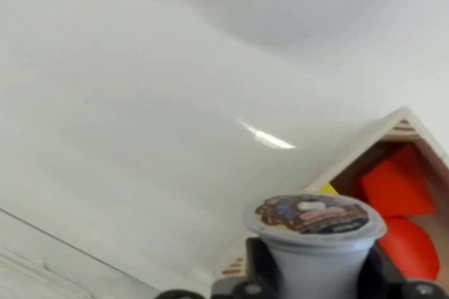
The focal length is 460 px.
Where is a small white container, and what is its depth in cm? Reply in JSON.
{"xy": [324, 290], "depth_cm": 14.9}
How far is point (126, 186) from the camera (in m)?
0.312
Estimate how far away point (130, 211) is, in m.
0.313
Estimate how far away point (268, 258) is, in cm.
15.0
